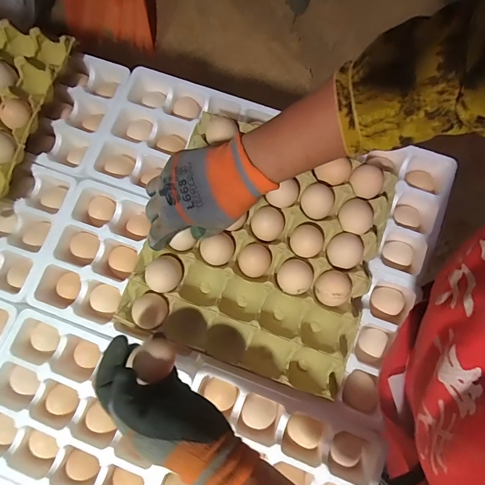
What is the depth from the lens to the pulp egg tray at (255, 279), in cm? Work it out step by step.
Edges: (354, 159), (281, 383)
Actual size parallel to the image plane ≈ 29.7 cm
Apparent size = sqrt((354 - 281)^2 + (383 - 159)^2) = 236 px
Focal length ≈ 340 px
Depth = focal length * actual size / apparent size = 340 * 29.7 / 236 = 42.8 cm
